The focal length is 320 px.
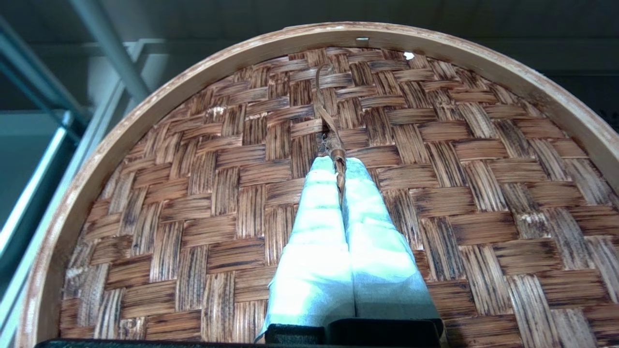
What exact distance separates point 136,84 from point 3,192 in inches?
10.61

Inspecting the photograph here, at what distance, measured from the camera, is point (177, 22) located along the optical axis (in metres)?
0.67

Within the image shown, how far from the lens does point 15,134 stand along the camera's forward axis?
1.851 ft

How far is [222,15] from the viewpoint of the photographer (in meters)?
0.65

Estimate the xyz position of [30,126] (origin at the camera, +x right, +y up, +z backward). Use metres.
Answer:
(-0.510, 0.096, -0.568)

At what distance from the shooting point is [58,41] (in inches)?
27.03

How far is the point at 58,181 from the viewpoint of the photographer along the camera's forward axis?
49.5cm

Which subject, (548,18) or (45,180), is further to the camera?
(548,18)

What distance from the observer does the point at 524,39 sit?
2.106 feet

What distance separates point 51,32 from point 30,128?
25.4cm

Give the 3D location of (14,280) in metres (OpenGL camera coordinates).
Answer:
(-0.401, -0.138, -0.423)

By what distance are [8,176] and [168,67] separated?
341 mm

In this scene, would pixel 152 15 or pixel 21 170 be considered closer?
pixel 21 170

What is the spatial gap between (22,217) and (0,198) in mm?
105

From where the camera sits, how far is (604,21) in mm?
606

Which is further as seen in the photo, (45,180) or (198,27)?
(198,27)

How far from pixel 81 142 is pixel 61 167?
54mm

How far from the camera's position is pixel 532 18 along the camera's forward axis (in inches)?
23.79

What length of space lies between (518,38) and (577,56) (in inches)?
4.42

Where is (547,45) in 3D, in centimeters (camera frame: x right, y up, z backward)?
(48.6, 27.3, -63.7)

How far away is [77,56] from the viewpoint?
66.9 cm
